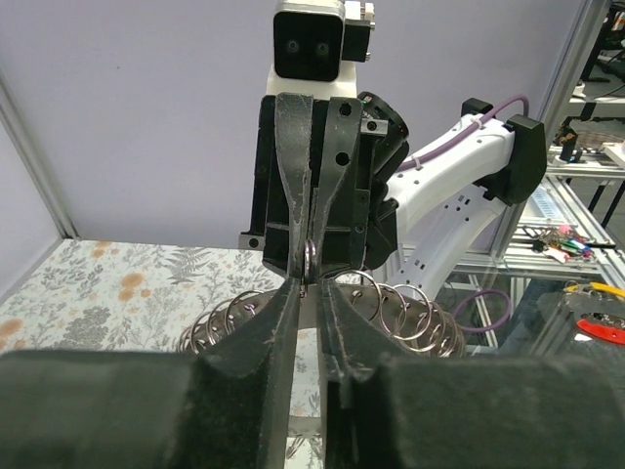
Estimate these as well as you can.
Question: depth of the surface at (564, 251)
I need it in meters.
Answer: 0.867

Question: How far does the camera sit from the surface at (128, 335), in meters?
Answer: 0.682

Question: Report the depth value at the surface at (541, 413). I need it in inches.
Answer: 1.2

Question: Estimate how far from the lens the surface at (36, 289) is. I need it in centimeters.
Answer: 77.0

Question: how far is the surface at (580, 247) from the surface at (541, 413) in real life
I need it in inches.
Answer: 40.6

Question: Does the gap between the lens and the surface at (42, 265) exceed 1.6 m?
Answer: no

